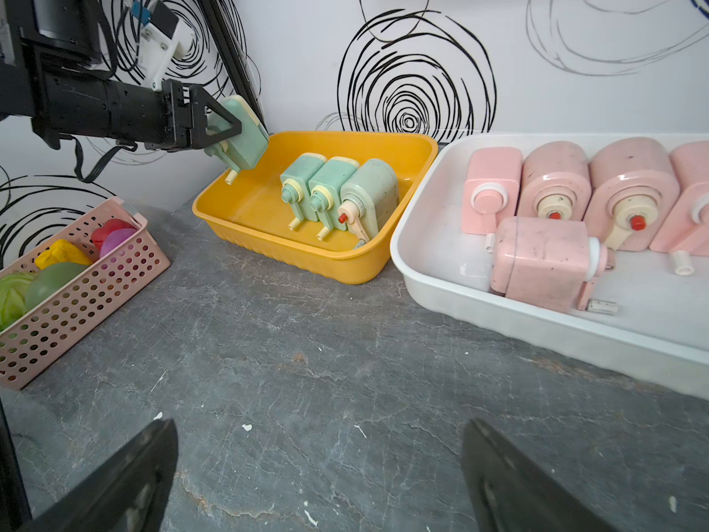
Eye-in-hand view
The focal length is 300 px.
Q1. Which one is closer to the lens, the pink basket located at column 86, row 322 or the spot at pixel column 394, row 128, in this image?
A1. The pink basket located at column 86, row 322

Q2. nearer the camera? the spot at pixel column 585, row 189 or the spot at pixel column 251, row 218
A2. The spot at pixel column 585, row 189

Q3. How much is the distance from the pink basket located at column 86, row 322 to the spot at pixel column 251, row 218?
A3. 11.9 in

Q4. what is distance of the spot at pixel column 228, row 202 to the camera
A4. 20.8 in

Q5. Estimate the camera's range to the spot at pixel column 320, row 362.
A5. 12.8 in

